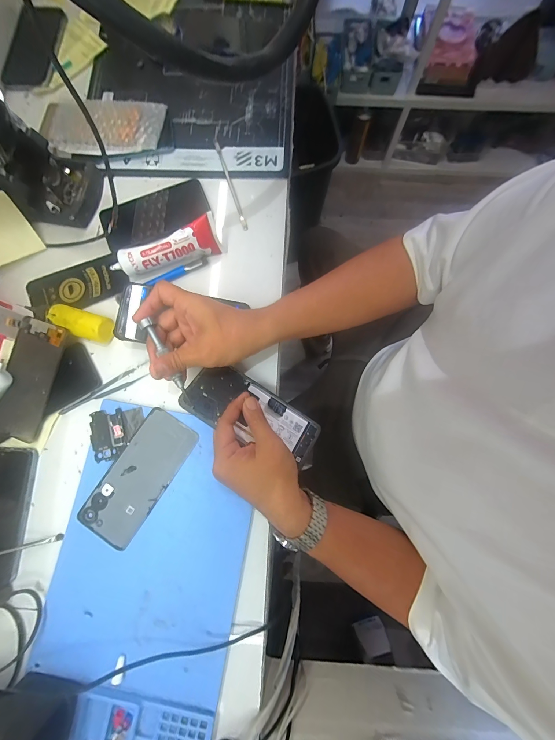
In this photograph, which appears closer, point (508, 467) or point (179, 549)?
point (508, 467)

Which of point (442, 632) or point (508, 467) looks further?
point (442, 632)

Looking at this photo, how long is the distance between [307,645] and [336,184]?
1.82m

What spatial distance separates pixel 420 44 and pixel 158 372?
1833 mm

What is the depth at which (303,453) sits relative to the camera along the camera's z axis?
344 mm

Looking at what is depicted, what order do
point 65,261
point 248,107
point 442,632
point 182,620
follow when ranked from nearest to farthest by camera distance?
point 442,632 < point 182,620 < point 65,261 < point 248,107

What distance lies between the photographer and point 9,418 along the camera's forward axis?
372mm

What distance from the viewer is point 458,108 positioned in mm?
1083

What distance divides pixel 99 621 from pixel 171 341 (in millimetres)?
328

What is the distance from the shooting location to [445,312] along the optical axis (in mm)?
324

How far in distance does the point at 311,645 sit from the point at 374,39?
7.082 ft

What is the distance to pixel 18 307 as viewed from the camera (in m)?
0.40

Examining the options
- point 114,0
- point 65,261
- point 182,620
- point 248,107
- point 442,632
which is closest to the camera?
point 114,0

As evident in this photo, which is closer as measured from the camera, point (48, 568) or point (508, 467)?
point (508, 467)

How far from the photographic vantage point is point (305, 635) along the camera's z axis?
971 millimetres

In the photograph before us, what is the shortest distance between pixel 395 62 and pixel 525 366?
134.8 centimetres

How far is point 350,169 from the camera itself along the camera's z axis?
132.4 centimetres

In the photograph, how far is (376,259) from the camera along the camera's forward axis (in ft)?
1.18

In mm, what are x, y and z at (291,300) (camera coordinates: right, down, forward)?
(16, -82, 335)

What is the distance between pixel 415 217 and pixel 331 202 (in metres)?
0.38

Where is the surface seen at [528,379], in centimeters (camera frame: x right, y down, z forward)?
(17.3, 0.7, 19.7)

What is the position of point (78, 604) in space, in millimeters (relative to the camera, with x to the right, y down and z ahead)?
(-231, 271, 332)

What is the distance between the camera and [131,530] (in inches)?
13.66
